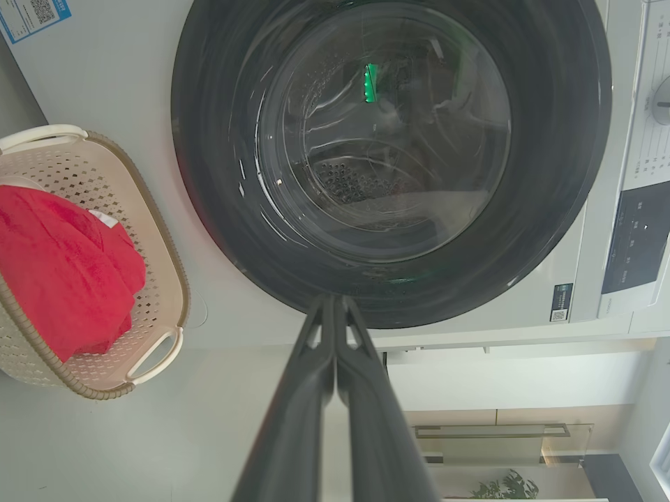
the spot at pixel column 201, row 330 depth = 55.8 cm
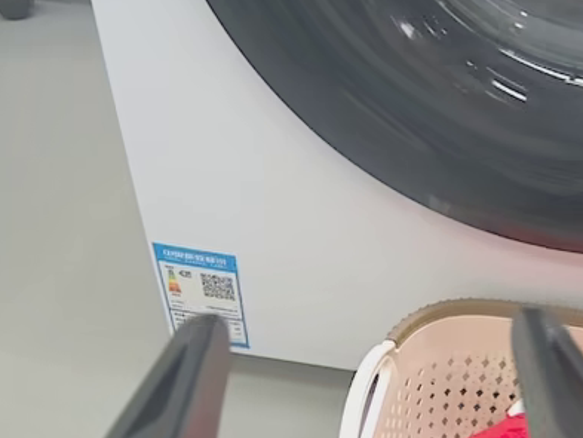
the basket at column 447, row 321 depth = 48.2 cm
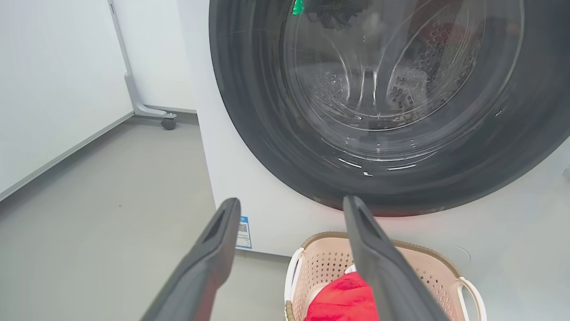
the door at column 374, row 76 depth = 40.6 cm
